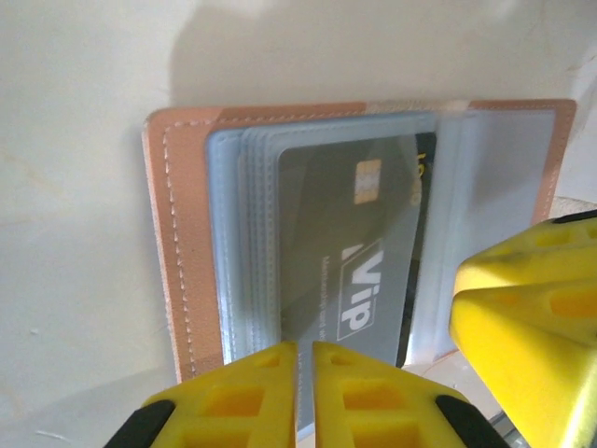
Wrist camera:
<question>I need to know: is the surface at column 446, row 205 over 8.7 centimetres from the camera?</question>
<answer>yes</answer>
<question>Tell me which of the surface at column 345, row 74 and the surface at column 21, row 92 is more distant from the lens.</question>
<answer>the surface at column 345, row 74</answer>
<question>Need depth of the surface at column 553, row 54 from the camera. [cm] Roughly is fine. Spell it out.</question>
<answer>fifteen centimetres</answer>
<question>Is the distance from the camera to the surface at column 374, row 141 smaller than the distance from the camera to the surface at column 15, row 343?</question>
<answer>no</answer>
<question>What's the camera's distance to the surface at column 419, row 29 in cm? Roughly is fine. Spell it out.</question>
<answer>eleven centimetres</answer>
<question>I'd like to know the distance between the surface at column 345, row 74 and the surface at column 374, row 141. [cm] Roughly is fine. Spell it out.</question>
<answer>two centimetres</answer>
